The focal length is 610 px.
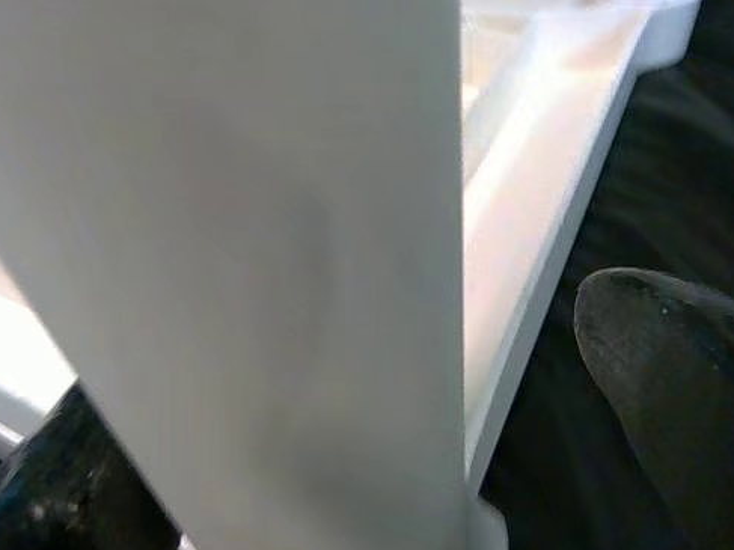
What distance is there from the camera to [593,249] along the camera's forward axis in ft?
0.690

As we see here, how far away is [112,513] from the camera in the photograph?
0.065 meters

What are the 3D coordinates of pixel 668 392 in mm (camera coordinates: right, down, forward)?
(38, 15, 79)

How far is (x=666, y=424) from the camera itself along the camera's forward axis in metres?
0.081

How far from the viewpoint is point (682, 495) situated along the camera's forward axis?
0.079m

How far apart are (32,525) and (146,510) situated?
0.016m

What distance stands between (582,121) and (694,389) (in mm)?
176

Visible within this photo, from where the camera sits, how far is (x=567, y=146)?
0.714 feet

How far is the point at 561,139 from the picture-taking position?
220mm

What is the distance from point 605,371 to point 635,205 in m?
0.182

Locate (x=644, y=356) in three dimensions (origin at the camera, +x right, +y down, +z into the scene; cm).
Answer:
(3.6, 1.0, 8.1)

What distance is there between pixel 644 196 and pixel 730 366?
20.9cm

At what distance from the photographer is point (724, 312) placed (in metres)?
0.079

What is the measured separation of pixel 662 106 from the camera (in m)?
0.302

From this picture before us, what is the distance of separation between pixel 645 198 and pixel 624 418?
193mm

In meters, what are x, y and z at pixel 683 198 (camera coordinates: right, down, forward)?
(0.135, -0.033, 0.262)

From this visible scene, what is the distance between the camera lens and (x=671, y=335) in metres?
0.077
